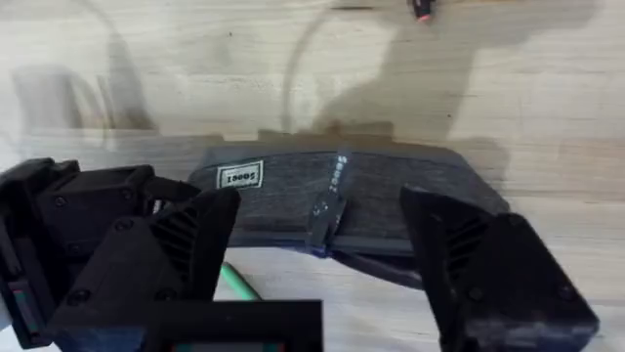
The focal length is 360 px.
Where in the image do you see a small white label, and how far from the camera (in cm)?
[240, 176], 25.5 cm

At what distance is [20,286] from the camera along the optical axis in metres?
0.196

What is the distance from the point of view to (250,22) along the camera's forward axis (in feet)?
0.873

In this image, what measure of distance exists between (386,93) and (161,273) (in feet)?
0.661

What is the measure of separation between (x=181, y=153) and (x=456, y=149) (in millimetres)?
226

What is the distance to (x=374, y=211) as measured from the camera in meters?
0.209

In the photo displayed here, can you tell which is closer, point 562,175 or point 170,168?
point 562,175

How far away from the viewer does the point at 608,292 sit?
0.923ft

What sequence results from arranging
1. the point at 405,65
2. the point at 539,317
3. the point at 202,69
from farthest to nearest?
1. the point at 202,69
2. the point at 405,65
3. the point at 539,317

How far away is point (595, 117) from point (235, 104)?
0.855ft

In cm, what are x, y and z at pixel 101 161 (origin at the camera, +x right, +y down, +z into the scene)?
(-19.8, -0.8, 32.7)

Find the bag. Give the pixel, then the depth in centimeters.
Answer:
[392,196], 22.2 centimeters

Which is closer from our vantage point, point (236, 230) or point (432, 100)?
point (236, 230)

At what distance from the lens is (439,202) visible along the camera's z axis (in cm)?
15.7

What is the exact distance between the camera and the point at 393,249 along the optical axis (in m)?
0.199

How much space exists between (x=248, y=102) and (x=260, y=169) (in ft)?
0.210

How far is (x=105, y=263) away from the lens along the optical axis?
121 millimetres

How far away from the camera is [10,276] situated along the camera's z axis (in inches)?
7.66

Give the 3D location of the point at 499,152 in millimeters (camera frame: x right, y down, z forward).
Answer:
(135, -14, 263)
